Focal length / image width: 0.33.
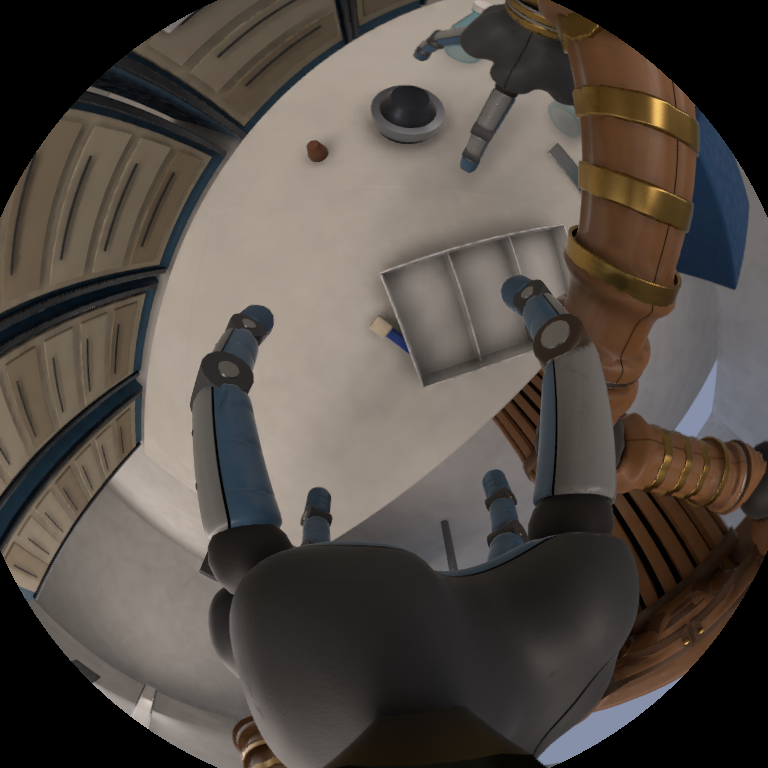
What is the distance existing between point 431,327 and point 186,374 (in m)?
0.512

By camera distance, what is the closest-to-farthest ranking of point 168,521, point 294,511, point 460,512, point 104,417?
point 294,511
point 104,417
point 460,512
point 168,521

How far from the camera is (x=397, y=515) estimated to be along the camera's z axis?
2127 mm

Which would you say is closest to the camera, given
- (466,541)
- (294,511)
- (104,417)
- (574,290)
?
(574,290)

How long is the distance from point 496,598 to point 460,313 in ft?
1.261

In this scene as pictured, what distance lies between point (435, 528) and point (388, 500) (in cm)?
210.9

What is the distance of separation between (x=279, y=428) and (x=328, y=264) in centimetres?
33.7

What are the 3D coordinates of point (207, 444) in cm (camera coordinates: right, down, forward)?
(-4.8, 1.6, 5.6)

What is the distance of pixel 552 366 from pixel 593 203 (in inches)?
3.44

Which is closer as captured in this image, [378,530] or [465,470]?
[465,470]

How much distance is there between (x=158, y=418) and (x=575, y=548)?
0.798m

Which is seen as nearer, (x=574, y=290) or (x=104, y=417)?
(x=574, y=290)

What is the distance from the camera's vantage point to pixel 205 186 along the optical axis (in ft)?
2.941

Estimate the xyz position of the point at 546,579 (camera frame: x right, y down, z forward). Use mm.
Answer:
(29, 35, 28)

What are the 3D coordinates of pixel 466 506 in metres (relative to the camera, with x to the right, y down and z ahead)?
(0.777, 1.154, 2.097)

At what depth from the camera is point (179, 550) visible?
9.911 feet

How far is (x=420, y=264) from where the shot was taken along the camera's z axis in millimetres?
348

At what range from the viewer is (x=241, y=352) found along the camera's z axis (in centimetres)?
9.0

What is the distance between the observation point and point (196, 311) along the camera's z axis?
0.374 metres

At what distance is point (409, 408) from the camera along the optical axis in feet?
1.541

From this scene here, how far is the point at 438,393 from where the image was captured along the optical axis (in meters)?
0.456

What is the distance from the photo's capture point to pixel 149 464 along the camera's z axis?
6.472ft

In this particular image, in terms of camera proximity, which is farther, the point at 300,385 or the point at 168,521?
the point at 168,521
